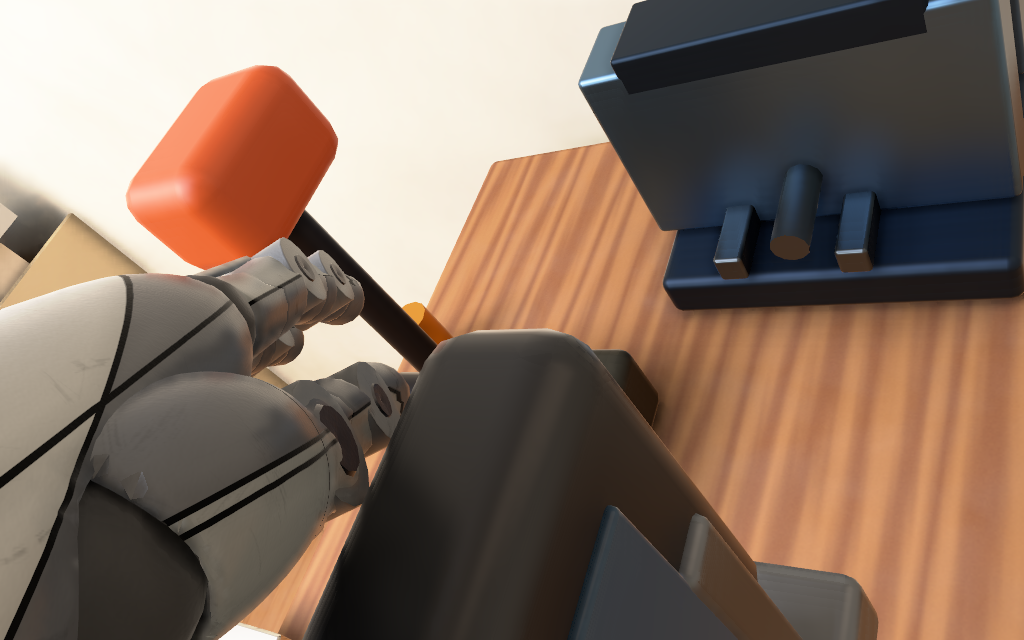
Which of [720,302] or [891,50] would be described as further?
[720,302]

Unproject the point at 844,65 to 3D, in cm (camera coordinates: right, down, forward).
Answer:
(18.6, -14.3, 46.5)

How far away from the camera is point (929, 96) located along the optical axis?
46.4 centimetres

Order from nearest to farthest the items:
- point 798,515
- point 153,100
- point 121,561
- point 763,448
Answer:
point 121,561, point 798,515, point 763,448, point 153,100

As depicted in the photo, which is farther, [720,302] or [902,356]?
[720,302]

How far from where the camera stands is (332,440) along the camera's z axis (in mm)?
127

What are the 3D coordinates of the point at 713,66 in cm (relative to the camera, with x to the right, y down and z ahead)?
(12.0, -15.1, 49.5)

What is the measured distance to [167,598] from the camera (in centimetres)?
7.9

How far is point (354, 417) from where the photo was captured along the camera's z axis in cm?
15.1

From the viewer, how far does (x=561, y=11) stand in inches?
31.80

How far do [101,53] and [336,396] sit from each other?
1148mm

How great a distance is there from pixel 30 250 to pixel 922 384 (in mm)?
1810

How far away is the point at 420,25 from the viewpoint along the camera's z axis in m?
0.882

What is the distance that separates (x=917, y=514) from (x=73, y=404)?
47.6 cm

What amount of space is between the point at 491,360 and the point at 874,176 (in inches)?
18.54

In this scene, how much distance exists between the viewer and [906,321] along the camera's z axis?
0.536 metres

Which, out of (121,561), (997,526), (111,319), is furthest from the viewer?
(997,526)

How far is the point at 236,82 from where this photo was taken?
0.383 meters

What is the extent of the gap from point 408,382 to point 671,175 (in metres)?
0.233

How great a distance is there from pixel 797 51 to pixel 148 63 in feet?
2.994

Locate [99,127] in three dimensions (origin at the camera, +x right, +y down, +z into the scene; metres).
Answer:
(-0.629, -0.293, 1.265)

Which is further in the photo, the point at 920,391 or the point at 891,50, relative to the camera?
the point at 920,391

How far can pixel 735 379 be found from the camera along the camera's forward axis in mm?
575
